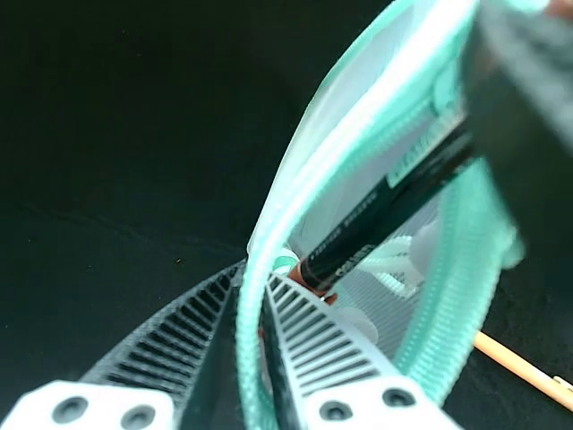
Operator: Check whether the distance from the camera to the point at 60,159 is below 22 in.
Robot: yes
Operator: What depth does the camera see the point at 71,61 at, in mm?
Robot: 254
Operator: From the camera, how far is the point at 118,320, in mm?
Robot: 251
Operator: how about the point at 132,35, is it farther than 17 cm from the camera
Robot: yes
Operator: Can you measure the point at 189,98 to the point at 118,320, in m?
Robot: 0.144
